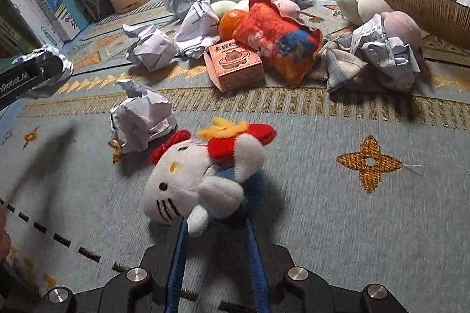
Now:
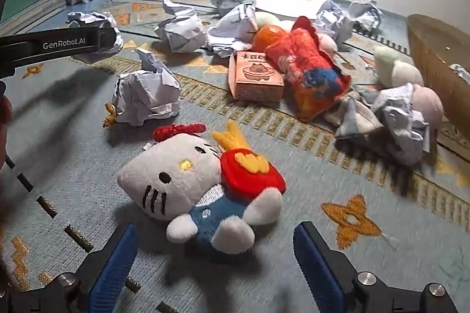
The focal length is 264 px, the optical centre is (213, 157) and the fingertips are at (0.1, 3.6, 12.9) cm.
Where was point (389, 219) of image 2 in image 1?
[405, 148]
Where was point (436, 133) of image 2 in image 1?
[421, 51]
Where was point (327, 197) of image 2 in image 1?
[340, 150]
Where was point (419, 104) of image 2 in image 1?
[392, 30]
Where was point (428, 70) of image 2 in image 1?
out of view
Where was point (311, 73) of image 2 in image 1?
[282, 41]
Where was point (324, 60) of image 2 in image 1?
[289, 24]
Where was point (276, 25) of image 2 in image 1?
[234, 9]
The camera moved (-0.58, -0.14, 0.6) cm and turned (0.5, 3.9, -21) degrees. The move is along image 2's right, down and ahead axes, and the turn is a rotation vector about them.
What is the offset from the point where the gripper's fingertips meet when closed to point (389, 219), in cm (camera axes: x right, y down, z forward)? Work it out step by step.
Match in image 1: (405, 148)
Lens distortion: too large to triangulate
Estimated depth ≈ 14.7 cm
Right of the camera ≈ 12.0 cm
Down from the camera ≈ 4.2 cm
From the fingertips = (right, down, depth) - fingertips = (12.0, 4.2, 14.7) - (0.1, 3.6, 12.9) = (11.9, 0.6, 1.8) cm
If I closed now, would that point be between the fingertips? no
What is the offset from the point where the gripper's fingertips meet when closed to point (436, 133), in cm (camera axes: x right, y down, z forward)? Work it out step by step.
Match in image 1: (421, 51)
Lens distortion: too large to triangulate
Estimated depth ≈ 16.3 cm
Right of the camera ≈ 18.9 cm
Down from the camera ≈ -2.0 cm
From the fingertips = (right, down, depth) - fingertips = (18.9, -2.0, 16.3) - (0.1, 3.6, 12.9) = (18.8, -5.6, 3.4) cm
If I closed now, would that point be between the fingertips? no
